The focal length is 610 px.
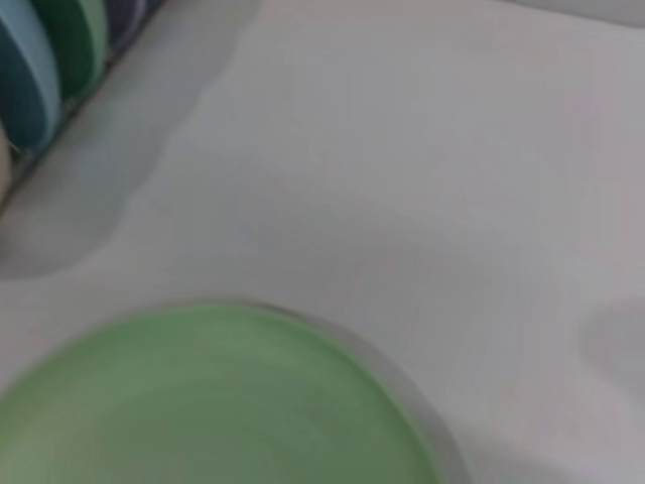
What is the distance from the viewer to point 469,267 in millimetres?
299

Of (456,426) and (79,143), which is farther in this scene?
(79,143)

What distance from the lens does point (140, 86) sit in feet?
1.225

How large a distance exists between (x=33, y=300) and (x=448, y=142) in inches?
9.08

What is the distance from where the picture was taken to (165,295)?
0.302 m

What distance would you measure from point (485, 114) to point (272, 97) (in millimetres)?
123

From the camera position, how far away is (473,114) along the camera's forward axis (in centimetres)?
34.3

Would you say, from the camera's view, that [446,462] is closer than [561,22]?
Yes

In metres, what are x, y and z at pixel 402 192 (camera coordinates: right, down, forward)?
(0.039, -0.027, 0.322)

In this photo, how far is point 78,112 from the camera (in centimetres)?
36.8

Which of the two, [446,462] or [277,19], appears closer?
[446,462]

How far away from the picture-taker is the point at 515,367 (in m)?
0.273

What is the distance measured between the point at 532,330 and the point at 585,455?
5.6 cm

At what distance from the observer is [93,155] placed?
351 millimetres

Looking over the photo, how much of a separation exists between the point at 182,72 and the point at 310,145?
0.328 feet

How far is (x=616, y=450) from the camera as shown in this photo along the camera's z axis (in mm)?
254

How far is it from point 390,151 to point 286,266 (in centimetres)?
8.8

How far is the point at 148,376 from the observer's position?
10.63 inches

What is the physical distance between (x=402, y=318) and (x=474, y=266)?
0.045m

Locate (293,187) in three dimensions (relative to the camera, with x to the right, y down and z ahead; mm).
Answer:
(-19, -30, 328)

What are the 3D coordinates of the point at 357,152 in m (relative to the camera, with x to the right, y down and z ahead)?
(0.015, -0.050, 0.336)
